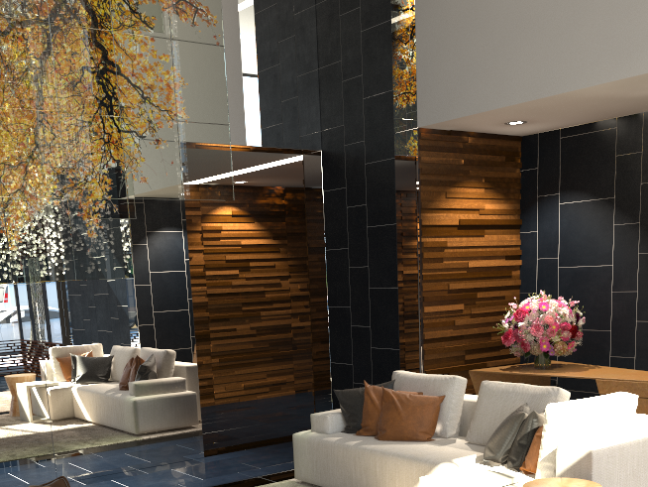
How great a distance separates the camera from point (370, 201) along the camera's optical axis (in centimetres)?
822

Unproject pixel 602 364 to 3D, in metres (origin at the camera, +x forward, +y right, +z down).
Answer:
(7.63, 2.50, 1.06)

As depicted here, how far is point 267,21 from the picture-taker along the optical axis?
850 cm

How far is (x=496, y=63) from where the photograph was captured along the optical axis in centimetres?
701

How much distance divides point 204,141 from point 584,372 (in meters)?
3.54

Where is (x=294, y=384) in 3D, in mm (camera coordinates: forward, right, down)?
(11970, -414, 1941)

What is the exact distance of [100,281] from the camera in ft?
24.1

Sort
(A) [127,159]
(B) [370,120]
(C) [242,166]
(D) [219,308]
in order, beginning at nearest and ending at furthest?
1. (A) [127,159]
2. (B) [370,120]
3. (C) [242,166]
4. (D) [219,308]

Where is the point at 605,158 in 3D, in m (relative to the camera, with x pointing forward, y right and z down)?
(7.71, 2.41, -0.70)

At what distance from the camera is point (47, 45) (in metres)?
6.30

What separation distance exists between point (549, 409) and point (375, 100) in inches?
164

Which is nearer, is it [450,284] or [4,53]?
[4,53]

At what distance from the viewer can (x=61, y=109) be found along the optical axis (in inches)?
249

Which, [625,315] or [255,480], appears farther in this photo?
[625,315]

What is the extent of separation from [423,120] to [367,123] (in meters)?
0.75

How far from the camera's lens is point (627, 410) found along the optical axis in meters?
4.89

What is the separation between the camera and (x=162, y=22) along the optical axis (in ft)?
22.4

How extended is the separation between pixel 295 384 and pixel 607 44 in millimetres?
6992

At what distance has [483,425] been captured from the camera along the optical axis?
225 inches

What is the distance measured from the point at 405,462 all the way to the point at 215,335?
6056 millimetres

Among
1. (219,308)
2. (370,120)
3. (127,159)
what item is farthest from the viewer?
(219,308)

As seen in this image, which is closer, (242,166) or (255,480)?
(255,480)

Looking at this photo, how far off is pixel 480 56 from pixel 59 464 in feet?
15.4
